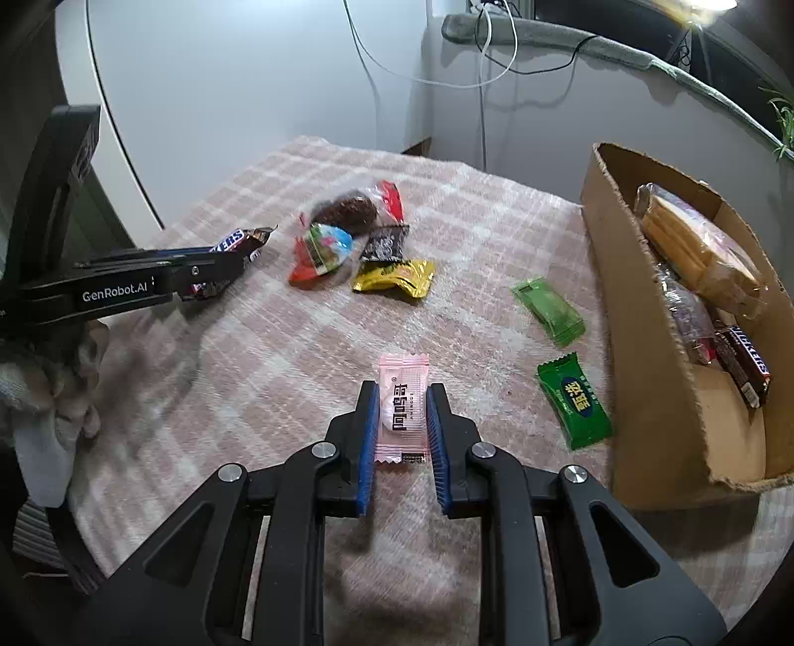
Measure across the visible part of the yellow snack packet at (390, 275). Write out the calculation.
Actual size ≈ 4.4 cm
Endpoints: (358, 272), (431, 280)
Size in the image = √((431 - 358)² + (280 - 272)²) = 73 px
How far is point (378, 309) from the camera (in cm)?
16.6
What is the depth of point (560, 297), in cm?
15.8
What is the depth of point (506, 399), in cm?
12.9
